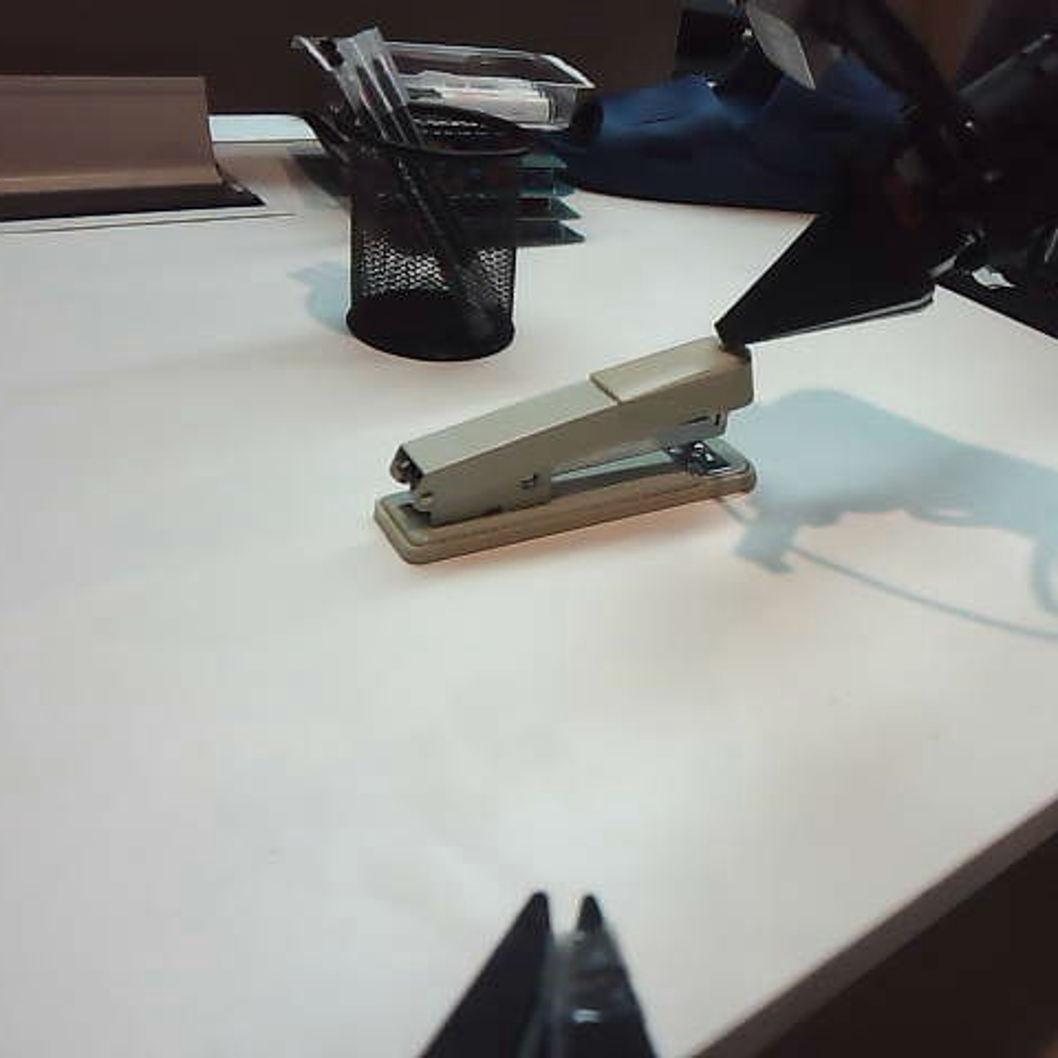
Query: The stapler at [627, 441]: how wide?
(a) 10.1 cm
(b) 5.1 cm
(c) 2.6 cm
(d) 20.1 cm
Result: b
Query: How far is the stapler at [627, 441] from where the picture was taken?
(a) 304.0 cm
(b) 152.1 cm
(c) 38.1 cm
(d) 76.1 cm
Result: c
